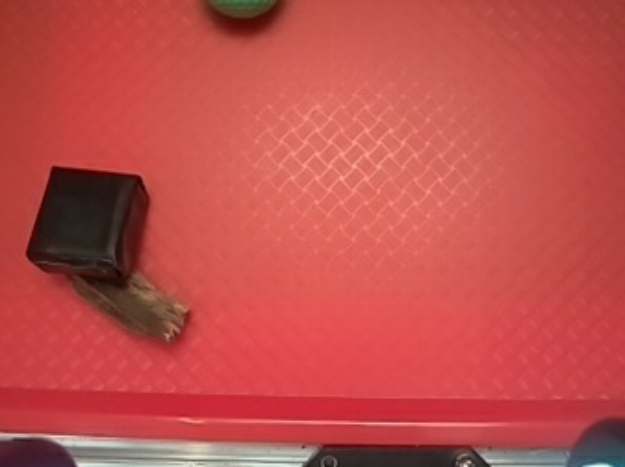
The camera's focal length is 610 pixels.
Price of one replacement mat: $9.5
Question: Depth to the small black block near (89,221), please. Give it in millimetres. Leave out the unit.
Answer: 272

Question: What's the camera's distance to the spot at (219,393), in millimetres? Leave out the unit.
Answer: 289

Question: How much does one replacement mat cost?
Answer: One replacement mat costs $9.5.

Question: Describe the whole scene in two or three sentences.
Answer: A red surface with a woven-looking texture fills most of the view, with a light shining off its middle. On the left, a black box-shaped object sits against a rough brown piece that looks like wood, and part of a round green object shows at the top. A red rim and a silvery strip run along the bottom.

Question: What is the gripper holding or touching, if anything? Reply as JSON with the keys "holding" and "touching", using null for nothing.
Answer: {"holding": null, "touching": null}

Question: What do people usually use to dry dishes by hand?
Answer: A dish towel

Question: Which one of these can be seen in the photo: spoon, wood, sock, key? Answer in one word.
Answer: Wood

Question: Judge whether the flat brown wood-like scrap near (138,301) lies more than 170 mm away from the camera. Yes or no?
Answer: yes

